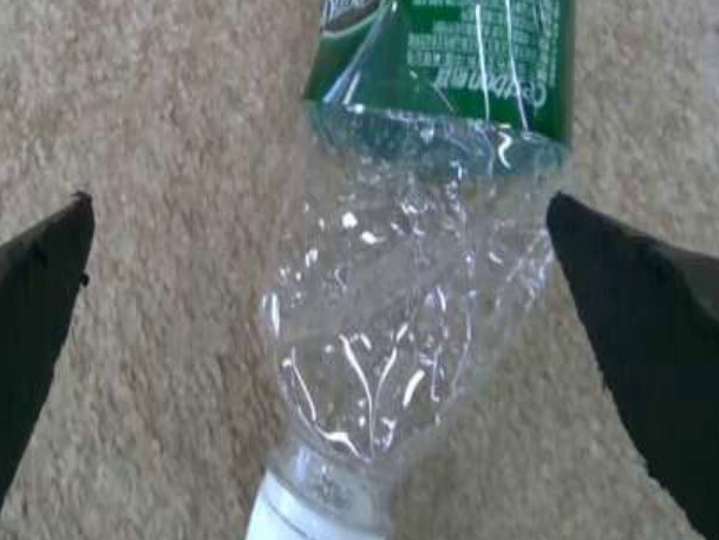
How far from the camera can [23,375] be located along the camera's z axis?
3.49 inches

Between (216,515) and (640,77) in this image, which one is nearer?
(216,515)

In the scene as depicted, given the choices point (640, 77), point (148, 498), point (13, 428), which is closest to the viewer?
point (13, 428)

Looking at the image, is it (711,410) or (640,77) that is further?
(640,77)

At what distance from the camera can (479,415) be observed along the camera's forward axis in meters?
0.175

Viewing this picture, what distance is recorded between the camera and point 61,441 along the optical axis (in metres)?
0.163

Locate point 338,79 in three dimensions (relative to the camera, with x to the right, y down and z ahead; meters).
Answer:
(-0.006, -0.037, 0.148)

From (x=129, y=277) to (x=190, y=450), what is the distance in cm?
4.5

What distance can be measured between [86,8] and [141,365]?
0.096 m

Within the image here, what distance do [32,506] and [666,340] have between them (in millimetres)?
162

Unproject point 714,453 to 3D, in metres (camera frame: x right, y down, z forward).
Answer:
(0.049, 0.019, 0.089)

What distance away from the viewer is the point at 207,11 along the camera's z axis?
18.9 centimetres

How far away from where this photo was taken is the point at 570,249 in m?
0.125

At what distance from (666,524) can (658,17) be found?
0.388 ft

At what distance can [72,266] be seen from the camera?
0.109m

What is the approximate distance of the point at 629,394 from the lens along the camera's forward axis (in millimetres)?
108

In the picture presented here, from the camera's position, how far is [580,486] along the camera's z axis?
17.4cm
